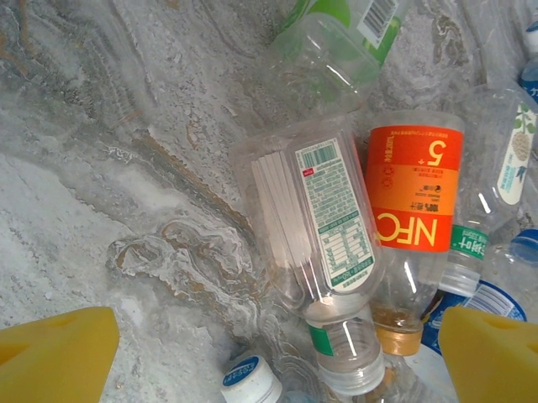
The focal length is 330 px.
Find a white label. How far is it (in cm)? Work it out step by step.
Position in the image: (324, 243)
Opposite edges: (319, 144), (355, 287)
Size in the image = sqrt((355 - 319)**2 + (287 - 144)**2) = 147 px
Actual size ~ 7.6 cm
Distance = focal length * actual size / size in the image = 330 * 7.6 / 147 = 17.1 cm
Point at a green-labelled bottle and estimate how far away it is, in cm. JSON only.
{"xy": [336, 34], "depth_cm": 16.7}
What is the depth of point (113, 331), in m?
0.092
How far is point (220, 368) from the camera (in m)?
0.199
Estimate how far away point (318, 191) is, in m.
0.160
